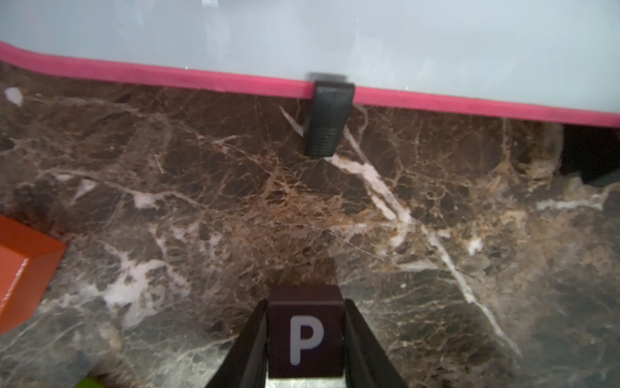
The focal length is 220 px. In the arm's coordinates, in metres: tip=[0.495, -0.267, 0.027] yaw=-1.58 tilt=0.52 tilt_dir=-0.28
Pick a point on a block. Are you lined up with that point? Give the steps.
Block: pixel (304, 309)
Where the gripper would land: (304, 311)
Gap right in the picture ≈ -0.002 m
Gap up in the picture ≈ 0.007 m
Picture right, in the arm's axes = (cos(yaw), sin(yaw)) = (cos(-1.58), sin(-1.58)) = (-0.009, -1.000)
Picture up, in the arm's axes = (-sin(yaw), cos(yaw)) = (1.000, -0.009)
Move = gap right × picture right + gap up × picture up = -0.002 × (-0.009, -1.000) + 0.007 × (1.000, -0.009) = (0.007, 0.002) m
Target = tip + move = (0.495, -0.267) + (0.007, 0.002) = (0.502, -0.265) m
Distance to move = √(0.007² + 0.002²) = 0.007 m
Lined up (within 0.02 m)? 0.007 < 0.02, so yes
